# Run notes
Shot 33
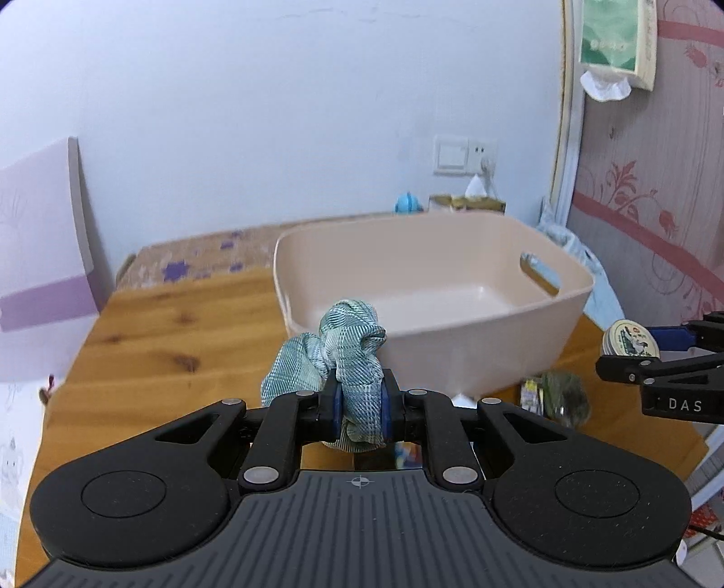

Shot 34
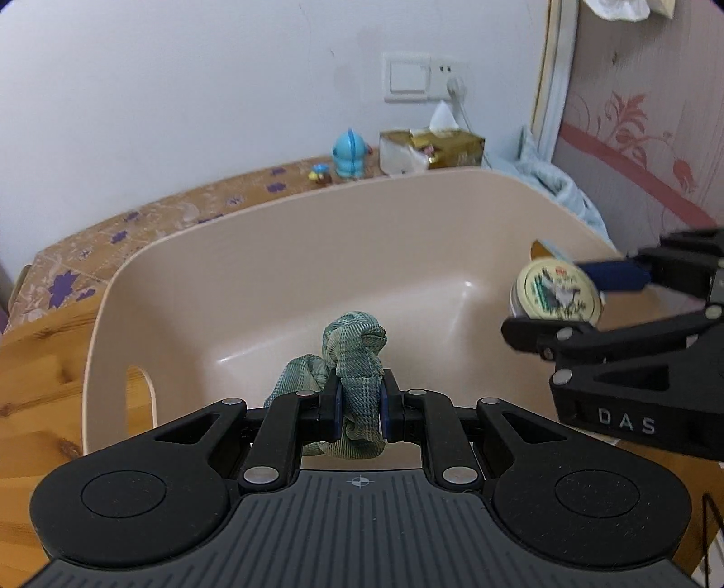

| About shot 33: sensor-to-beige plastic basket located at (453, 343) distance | 234 millimeters |
